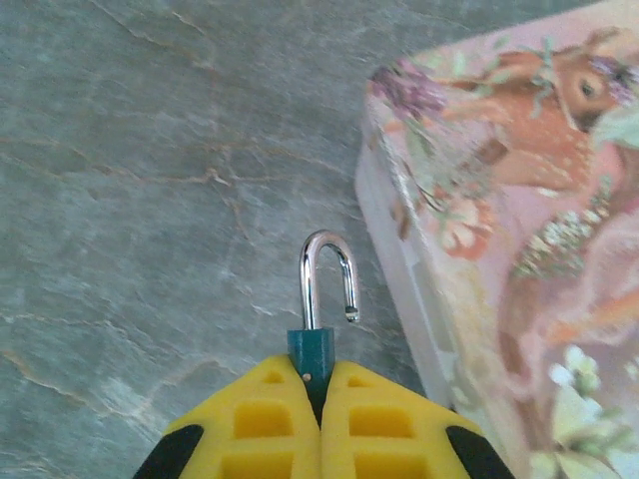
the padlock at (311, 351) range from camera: 0.08 metres
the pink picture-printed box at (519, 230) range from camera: 0.11 metres
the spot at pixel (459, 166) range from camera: 0.12 metres
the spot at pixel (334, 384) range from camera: 0.08 metres
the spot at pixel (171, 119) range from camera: 0.21 metres
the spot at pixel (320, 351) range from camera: 0.08 metres
